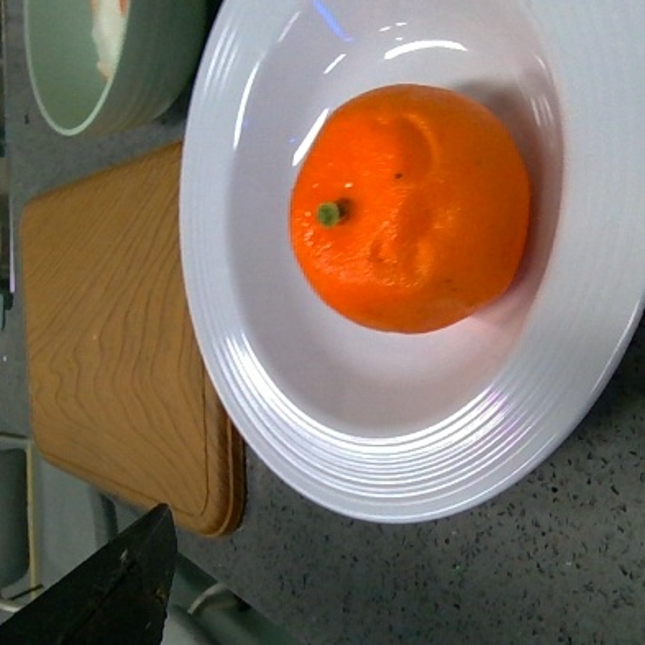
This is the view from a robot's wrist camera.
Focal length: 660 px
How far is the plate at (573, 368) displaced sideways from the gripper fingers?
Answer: 4.3cm to the right.
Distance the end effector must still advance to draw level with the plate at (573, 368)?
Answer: 7.1cm.
